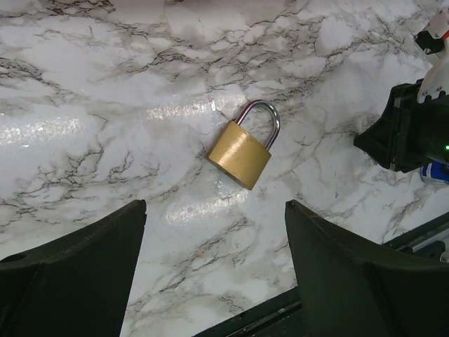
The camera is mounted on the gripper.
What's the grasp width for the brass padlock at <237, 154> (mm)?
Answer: 60 mm
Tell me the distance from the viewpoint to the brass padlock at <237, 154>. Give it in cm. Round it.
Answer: 30 cm
